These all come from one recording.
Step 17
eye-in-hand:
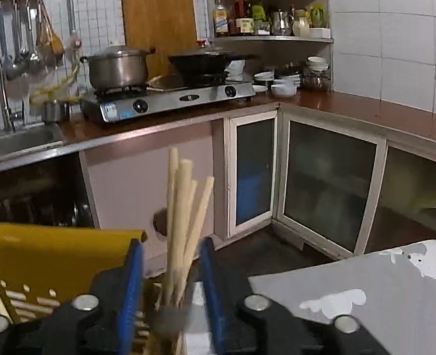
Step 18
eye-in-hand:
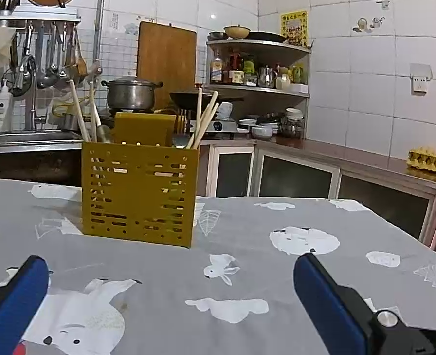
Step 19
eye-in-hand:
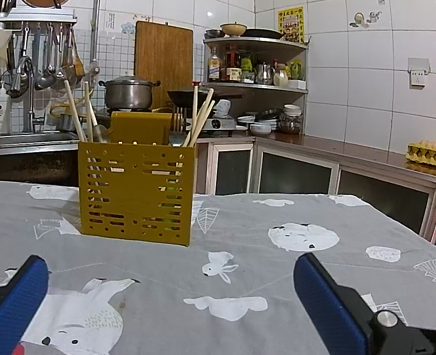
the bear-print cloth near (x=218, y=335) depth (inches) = 9
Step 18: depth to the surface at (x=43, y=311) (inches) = 8
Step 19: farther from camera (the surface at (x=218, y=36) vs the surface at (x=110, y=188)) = surface at (x=218, y=36)
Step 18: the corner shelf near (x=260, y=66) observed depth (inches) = 84
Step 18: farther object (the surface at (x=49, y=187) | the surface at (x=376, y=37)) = surface at (x=376, y=37)
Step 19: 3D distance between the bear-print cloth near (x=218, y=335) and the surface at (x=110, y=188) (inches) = 9
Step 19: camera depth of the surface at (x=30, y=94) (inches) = 50
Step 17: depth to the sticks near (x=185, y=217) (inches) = 5
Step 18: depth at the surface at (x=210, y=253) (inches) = 15
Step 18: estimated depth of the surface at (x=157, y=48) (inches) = 70
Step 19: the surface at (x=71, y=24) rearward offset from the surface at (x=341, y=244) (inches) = 37
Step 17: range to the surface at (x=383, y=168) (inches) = 40
